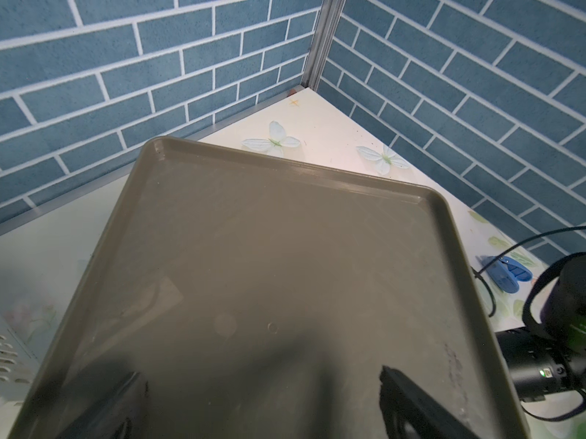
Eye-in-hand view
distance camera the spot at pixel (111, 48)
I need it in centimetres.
28.7 cm
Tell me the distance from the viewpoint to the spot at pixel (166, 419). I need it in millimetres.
84 mm
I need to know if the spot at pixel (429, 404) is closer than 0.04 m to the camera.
No
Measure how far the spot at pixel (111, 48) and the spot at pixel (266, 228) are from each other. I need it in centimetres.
32.5 cm
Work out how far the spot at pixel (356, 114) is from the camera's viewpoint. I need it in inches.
25.2 in
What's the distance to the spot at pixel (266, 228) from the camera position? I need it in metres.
0.141 m
